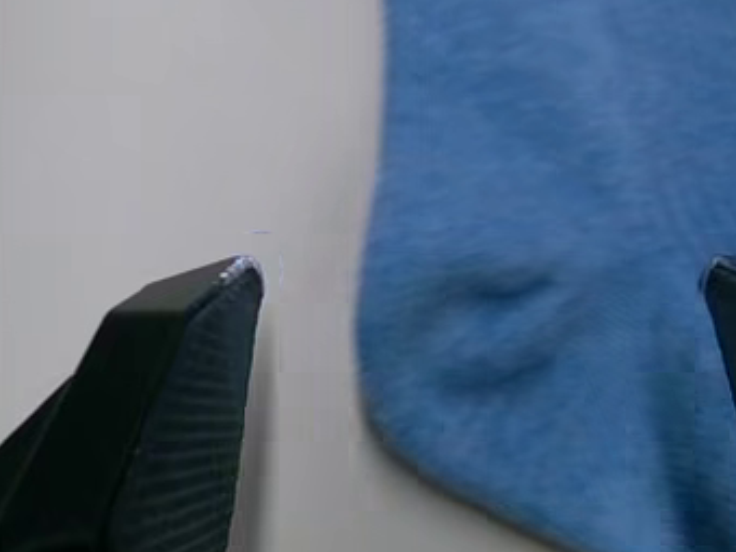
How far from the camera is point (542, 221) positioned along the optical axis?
11.9 centimetres

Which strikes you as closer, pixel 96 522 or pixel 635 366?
pixel 96 522

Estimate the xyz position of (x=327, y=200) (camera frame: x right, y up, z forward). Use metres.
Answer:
(-0.006, 0.011, 0.124)

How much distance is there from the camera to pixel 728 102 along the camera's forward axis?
136 millimetres

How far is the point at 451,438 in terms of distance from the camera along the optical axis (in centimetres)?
10.9

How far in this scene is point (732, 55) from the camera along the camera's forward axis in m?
0.142

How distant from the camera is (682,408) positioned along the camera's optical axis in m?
0.113

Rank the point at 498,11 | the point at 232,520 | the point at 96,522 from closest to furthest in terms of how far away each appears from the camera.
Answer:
1. the point at 96,522
2. the point at 232,520
3. the point at 498,11

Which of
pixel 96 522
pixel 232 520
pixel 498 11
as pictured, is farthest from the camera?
pixel 498 11

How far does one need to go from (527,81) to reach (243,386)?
0.066 metres

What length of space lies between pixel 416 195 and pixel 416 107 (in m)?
0.016

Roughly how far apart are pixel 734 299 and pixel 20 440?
7.9cm

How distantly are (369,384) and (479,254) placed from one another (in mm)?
23

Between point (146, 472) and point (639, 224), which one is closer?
point (146, 472)

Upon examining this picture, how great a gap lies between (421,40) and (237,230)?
0.044 m

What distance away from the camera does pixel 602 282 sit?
11.6 cm

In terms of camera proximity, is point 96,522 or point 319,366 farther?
point 319,366

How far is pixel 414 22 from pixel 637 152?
0.042 meters

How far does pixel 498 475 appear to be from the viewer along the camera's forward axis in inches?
4.27

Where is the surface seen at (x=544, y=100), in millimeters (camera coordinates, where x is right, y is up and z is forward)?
(28, 28, 130)

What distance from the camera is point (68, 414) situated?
6.8 cm

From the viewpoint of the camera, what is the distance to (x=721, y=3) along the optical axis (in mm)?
149

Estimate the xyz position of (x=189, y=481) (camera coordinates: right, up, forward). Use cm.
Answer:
(-1.5, -1.8, 7.6)
